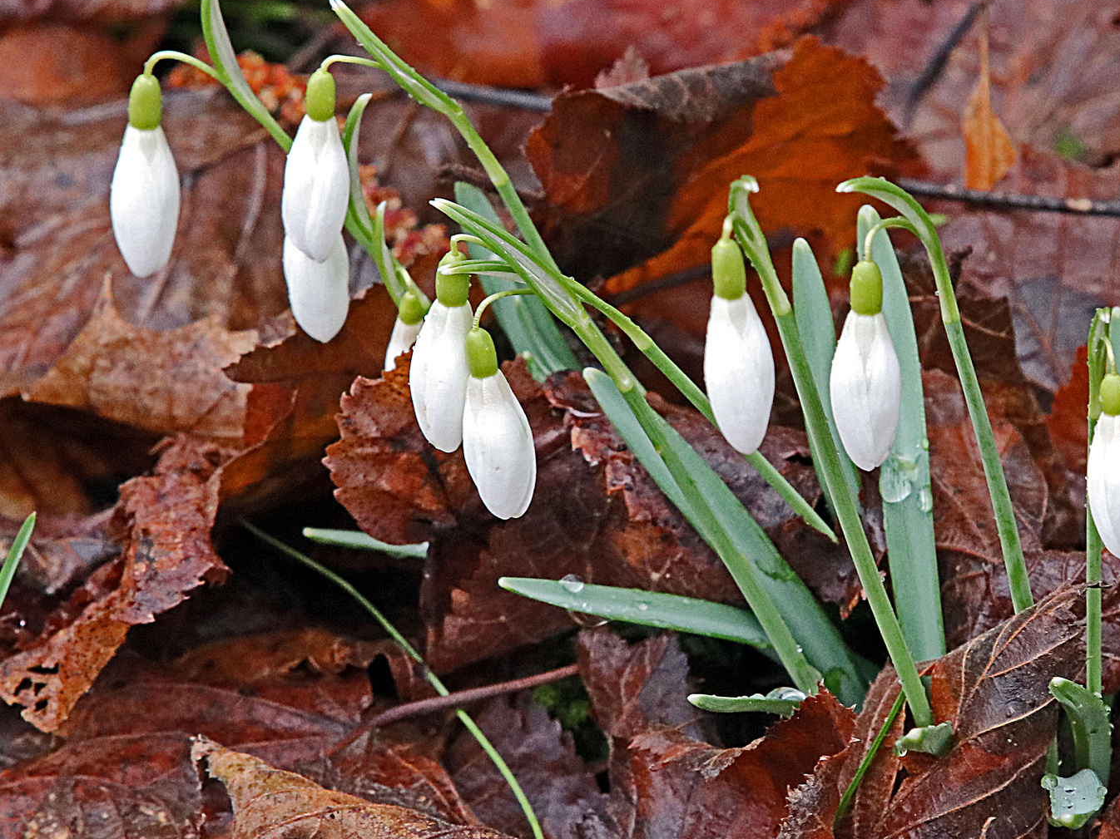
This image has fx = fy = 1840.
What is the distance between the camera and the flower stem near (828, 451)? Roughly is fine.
I'd estimate 23 cm.
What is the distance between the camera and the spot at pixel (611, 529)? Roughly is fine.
I'd estimate 28 cm.
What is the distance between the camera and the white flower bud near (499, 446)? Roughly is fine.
I'd estimate 23 cm.
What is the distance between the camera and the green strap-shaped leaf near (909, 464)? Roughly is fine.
I'd estimate 26 cm.
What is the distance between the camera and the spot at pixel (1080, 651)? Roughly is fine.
I'd estimate 24 cm.
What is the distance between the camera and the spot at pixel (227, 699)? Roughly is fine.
I'd estimate 29 cm.
